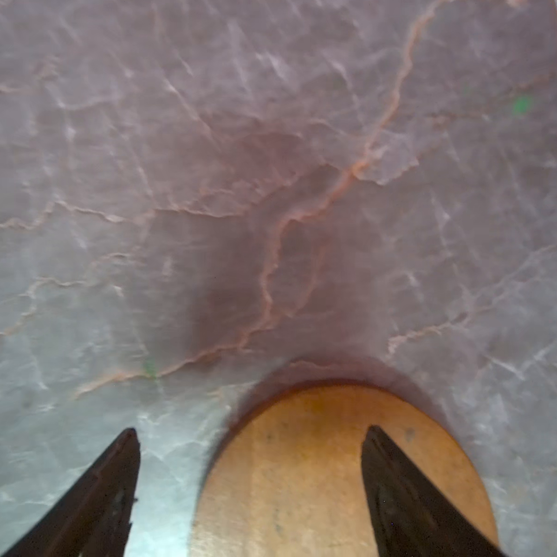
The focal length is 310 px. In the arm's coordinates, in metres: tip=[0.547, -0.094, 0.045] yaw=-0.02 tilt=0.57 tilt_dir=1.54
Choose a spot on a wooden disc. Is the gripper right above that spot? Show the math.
Wooden disc: at (284, 495)
Going straight down, the gripper lands at: (242, 428)
Error right in the picture ≈ 0.014 m
Error up in the picture ≈ -0.022 m
Picture right, in the arm's axes = (cos(yaw), sin(yaw)) = (cos(-0.02), sin(-0.02)) = (1.000, -0.020)
Picture up, in the arm's axes = (-sin(yaw), cos(yaw)) = (0.020, 1.000)
Move = error right × picture right + error up × picture up = 0.014 × (1.000, -0.020) + (-0.022) × (0.020, 1.000) = (0.014, -0.022) m
New position = tip + move = (0.547, -0.094) + (0.014, -0.022) = (0.561, -0.116) m
Length of the move = √(0.014² + (-0.022)²) = 0.026 m
Lined up (within 0.02 m)? 0.026 ≥ 0.02, so no
